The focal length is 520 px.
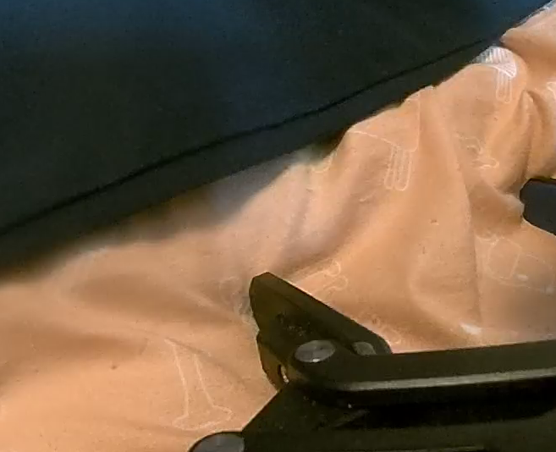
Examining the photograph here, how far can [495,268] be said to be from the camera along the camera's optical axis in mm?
153

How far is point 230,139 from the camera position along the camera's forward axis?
5.38 inches

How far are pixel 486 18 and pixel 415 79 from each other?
0.064 m

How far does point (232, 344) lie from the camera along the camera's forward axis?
0.118 meters

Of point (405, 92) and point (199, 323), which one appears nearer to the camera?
point (199, 323)

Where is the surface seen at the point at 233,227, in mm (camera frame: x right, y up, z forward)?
(-11, 0, 130)

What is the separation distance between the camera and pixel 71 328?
109 millimetres

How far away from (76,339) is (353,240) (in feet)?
0.247

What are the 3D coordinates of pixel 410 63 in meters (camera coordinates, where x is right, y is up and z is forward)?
(0.046, 0.054, 0.167)

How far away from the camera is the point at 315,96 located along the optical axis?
0.149 meters

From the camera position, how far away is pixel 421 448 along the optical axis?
0.057 m

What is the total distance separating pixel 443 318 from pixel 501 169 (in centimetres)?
5.8

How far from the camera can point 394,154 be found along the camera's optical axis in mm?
150

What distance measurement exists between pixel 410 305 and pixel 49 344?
0.090 metres

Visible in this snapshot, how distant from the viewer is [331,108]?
0.494ft

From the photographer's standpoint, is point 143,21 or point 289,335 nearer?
point 289,335

